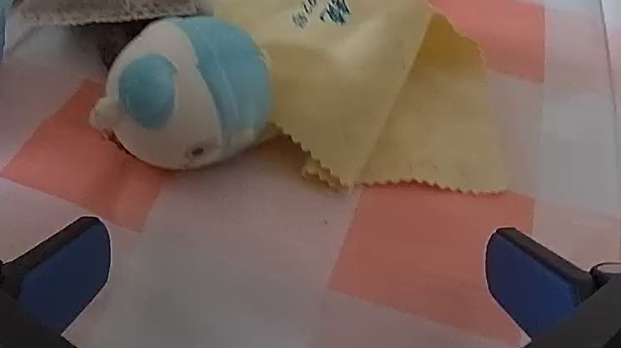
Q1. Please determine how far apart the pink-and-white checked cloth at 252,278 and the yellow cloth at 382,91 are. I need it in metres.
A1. Just about 0.070 metres.

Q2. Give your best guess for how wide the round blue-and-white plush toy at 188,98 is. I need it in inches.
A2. Probably around 1.9 inches.

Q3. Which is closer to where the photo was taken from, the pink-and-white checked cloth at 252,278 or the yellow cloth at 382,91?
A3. Going with the pink-and-white checked cloth.

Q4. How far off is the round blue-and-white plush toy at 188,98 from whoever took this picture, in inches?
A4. Its depth is about 6.5 inches.

